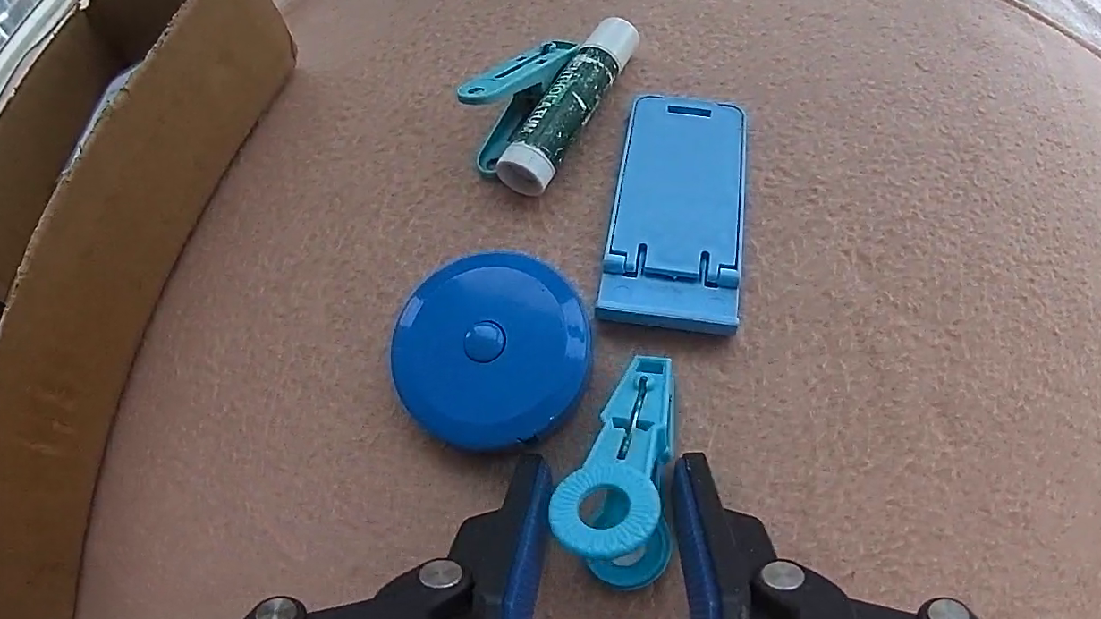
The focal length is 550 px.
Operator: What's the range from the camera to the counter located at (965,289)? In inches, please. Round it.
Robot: 6
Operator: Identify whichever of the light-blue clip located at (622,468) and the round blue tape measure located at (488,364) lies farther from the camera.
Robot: round blue tape measure
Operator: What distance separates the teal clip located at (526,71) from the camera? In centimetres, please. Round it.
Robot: 15
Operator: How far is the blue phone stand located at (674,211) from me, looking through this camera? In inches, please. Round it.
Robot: 6
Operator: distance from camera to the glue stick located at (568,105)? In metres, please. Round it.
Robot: 0.15
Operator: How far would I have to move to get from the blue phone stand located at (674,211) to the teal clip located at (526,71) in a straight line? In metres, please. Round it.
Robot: 0.06
